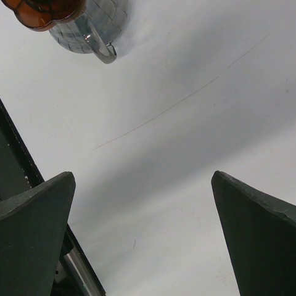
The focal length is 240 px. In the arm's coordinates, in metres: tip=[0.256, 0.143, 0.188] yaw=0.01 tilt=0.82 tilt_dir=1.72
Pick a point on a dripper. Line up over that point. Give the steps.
Dripper: pixel (40, 12)
Spot straight below the gripper: (163, 151)
Gap right in the picture ≈ -0.095 m
Gap up in the picture ≈ 0.128 m
Picture right, in the arm's axes = (cos(yaw), sin(yaw)) = (cos(0.01), sin(0.01)) = (1.000, 0.010)
Picture up, in the arm's axes = (-sin(yaw), cos(yaw)) = (-0.010, 1.000)
Move = gap right · picture right + gap up · picture up = -0.095 · (1.000, 0.010) + 0.128 · (-0.010, 1.000) = (-0.096, 0.127) m
Goal = tip + move = (0.256, 0.143) + (-0.096, 0.127) = (0.160, 0.270) m
Length of the move = √((-0.096)² + 0.127²) = 0.159 m
Already lined up (within 0.02 m)? 0.159 ≥ 0.02, so no
